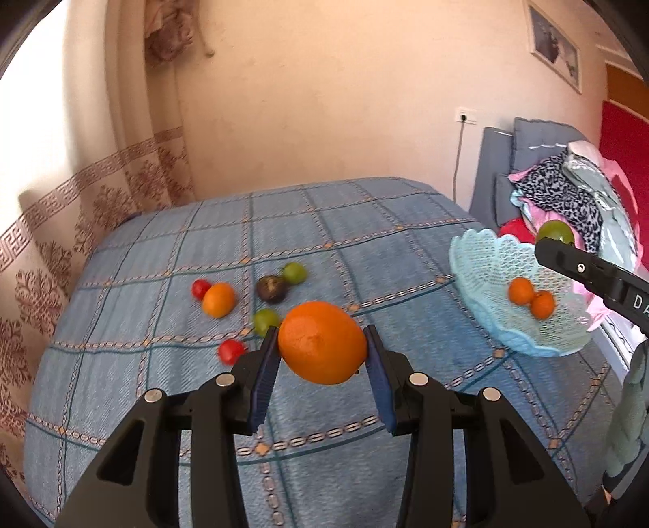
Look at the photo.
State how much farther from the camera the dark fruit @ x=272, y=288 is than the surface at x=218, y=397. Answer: approximately 21.7 centimetres
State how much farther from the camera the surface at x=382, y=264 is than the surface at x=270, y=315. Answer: approximately 9.1 centimetres
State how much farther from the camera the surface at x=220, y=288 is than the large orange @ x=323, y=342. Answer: approximately 17.1 centimetres
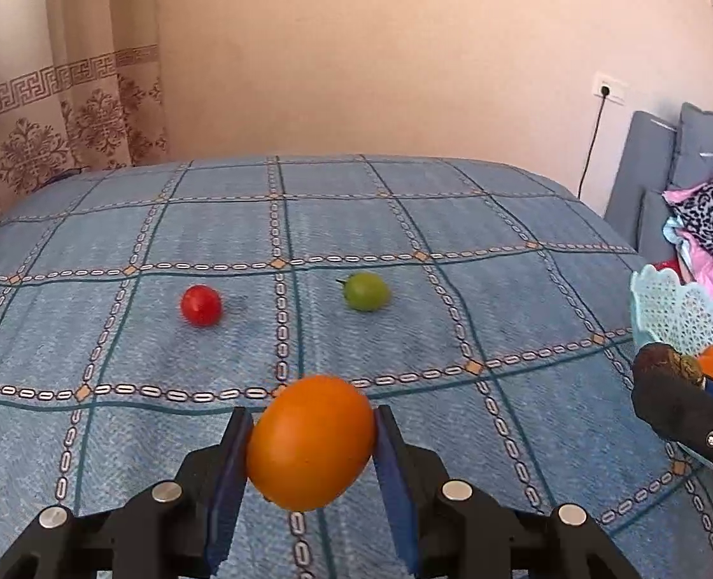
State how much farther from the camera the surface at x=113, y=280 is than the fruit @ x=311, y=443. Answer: approximately 17.9 centimetres
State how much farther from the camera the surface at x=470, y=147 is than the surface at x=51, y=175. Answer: approximately 74.5 centimetres
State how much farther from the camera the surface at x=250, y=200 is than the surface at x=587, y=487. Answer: approximately 21.9 centimetres
